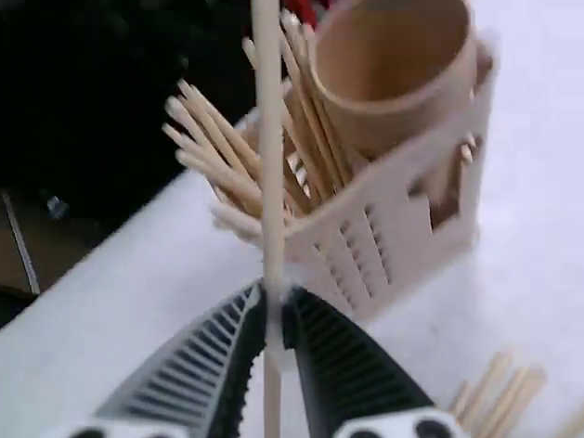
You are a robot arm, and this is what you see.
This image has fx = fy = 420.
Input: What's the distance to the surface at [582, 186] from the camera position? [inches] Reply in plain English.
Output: The z-distance from the camera to the surface at [582, 186] is 12.0 in.
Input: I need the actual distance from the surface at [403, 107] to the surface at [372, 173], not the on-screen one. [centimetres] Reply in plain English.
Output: The straight-line distance between the surface at [403, 107] and the surface at [372, 173] is 3.2 cm.
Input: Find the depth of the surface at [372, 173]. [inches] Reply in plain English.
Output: The surface at [372, 173] lies at roughly 7.6 in from the camera.
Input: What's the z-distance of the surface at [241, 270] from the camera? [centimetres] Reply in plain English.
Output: Measured from the camera, the surface at [241, 270] is 37.3 cm away.
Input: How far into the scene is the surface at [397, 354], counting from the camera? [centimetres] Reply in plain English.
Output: The distance from the camera to the surface at [397, 354] is 29.5 cm.
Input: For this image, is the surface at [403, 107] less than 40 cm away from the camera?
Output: yes
